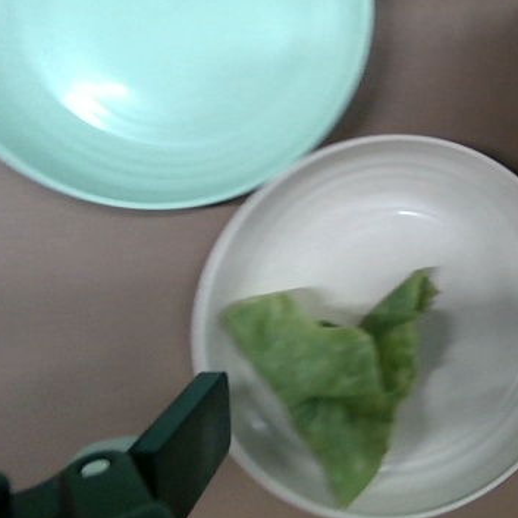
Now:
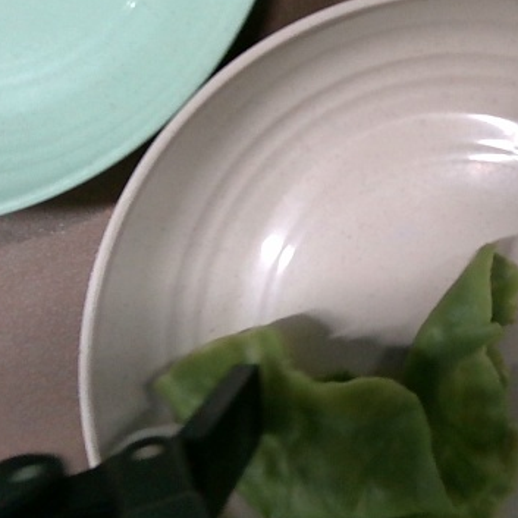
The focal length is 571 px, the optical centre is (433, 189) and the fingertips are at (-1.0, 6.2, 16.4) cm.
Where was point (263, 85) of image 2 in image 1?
[323, 165]
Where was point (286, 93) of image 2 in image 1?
[333, 169]
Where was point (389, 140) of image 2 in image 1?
[378, 202]
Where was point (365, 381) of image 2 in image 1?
[343, 328]
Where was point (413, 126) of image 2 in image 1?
[392, 198]
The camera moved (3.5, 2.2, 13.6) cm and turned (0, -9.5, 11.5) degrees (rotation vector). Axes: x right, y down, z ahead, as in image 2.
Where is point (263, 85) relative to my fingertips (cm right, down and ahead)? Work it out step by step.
Match in image 1: (323, 165)
Lens distortion: small
Corrected for the turn = (323, 165) rotated by (0, 9.5, -11.5) degrees = (416, 178)
Shift in x = 416 − 263 = 153 px
Pixels from centre = 416 − 433 = -17 px
Depth = (focal length × move right − pixels from centre × move ahead) ÷ shift = (571 × 3.5 − (-17) × 13.6) ÷ 153 = (1998.5 − (-231.2)) ÷ 153 = 2229.7 ÷ 153 = 14.6 cm
Right of the camera = (x − centre x) × depth ÷ focal length = (263 − 433) × 14.6 ÷ 571 = -4.3 cm
Down from the camera = (y − centre y) × depth ÷ focal length = (85 − 189) × 14.6 ÷ 571 = -2.7 cm
Offset = (right, down, depth) − fingertips = (-4.3, -2.7, 14.6) − (-1.0, 6.2, 16.4) = (-3.3, -8.9, -1.8) cm
If I closed now, would that point be between the fingertips? no
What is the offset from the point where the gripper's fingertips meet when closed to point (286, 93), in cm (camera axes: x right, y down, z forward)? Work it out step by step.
Match in image 1: (333, 169)
Lens distortion: small
Corrected for the turn = (333, 169) rotated by (0, 9.5, -11.5) degrees = (426, 180)
Shift in x = 426 − 286 = 140 px
Pixels from centre = 426 − 433 = -7 px
Depth = (focal length × move right − pixels from centre × move ahead) ÷ shift = (571 × 3.5 − (-7) × 13.6) ÷ 140 = (1998.5 − (-95.2)) ÷ 140 = 2093.7 ÷ 140 = 15.0 cm
Right of the camera = (x − centre x) × depth ÷ focal length = (286 − 433) × 15.0 ÷ 571 = -3.9 cm
Down from the camera = (y − centre y) × depth ÷ focal length = (93 − 189) × 15.0 ÷ 571 = -2.5 cm
Offset = (right, down, depth) − fingertips = (-3.9, -2.5, 15.0) − (-1.0, 6.2, 16.4) = (-2.9, -8.7, -1.4) cm
If I closed now, would that point be between the fingertips? no
